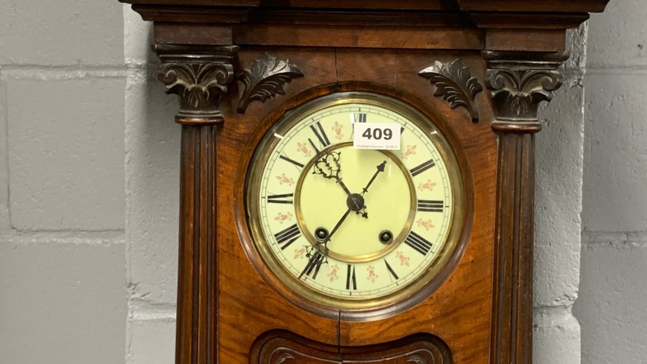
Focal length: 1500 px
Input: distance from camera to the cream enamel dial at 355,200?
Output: It's about 123 centimetres away.
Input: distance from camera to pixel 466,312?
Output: It's about 124 centimetres away.
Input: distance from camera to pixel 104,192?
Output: It's about 162 centimetres away.
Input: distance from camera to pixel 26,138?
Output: It's about 161 centimetres away.
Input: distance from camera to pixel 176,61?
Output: It's about 120 centimetres away.
